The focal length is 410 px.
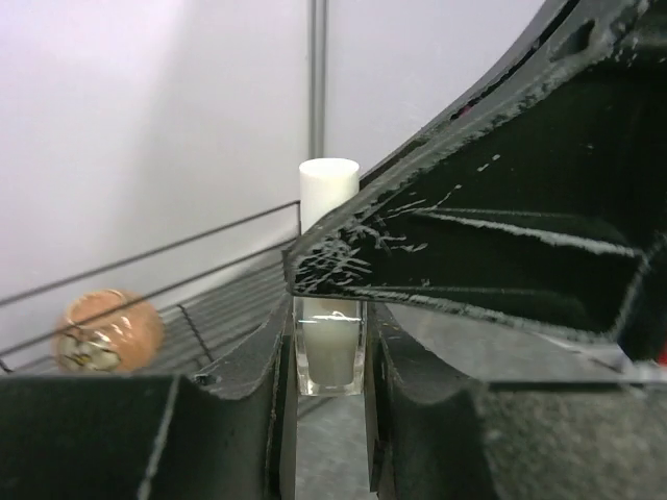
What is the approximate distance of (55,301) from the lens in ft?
1.938

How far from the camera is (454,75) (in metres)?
0.692

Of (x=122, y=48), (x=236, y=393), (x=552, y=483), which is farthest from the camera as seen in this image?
(x=122, y=48)

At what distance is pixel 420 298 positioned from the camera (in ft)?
0.325

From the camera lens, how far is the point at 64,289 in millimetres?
593

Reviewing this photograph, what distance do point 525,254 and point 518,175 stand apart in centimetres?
1.8

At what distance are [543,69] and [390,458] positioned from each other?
78mm

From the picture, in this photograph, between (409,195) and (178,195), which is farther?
(178,195)

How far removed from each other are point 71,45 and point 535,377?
0.831m

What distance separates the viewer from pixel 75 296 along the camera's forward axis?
610 mm

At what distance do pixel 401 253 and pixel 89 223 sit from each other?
2.039ft

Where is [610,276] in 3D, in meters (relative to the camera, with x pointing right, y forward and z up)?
(0.057, 0.085, -0.005)

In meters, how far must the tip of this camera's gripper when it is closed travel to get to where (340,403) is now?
0.537

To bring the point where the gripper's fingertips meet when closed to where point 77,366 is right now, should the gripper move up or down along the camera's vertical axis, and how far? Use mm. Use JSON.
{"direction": "down", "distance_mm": 115}

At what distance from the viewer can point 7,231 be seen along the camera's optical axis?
506 mm

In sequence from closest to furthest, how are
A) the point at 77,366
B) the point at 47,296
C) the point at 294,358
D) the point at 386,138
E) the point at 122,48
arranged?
the point at 294,358
the point at 77,366
the point at 122,48
the point at 47,296
the point at 386,138

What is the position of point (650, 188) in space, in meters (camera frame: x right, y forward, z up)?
(0.059, 0.076, 0.012)

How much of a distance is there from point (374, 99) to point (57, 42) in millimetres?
519

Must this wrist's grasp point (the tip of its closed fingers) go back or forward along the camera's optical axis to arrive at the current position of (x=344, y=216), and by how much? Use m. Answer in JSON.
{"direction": "back", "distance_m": 0.051}

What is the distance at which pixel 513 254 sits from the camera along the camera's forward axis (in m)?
0.090

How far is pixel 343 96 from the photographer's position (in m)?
0.839

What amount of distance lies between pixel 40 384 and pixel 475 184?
0.258ft

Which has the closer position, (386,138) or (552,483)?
(552,483)

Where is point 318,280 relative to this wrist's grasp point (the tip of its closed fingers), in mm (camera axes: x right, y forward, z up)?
(-4, -38, 11)

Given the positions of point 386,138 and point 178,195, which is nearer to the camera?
point 178,195

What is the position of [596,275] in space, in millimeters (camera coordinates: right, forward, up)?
(55, 86, -5)

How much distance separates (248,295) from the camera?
2.652 feet
